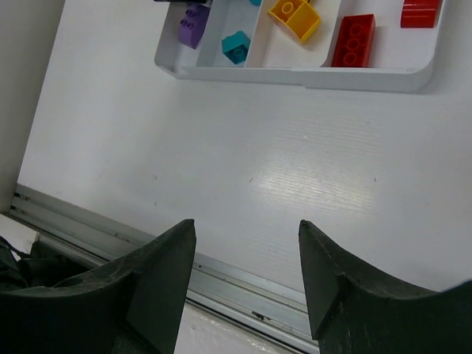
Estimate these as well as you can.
Operator: Am I to the right of the tray at column 315, row 78, meaning I should slide left? Write 1 for yes and 0 for no.
Robot: 0
Operator: In this image, how far are the gripper's fingertips from the aluminium rail at column 234, row 289, in centimetres? Leave out the unit.
Robot: 26.0
Operator: How far does the arm still need to advance before the fingertips are even with the tray at column 315, row 78, in centimetres? Leave out the unit.
Robot: 22.8
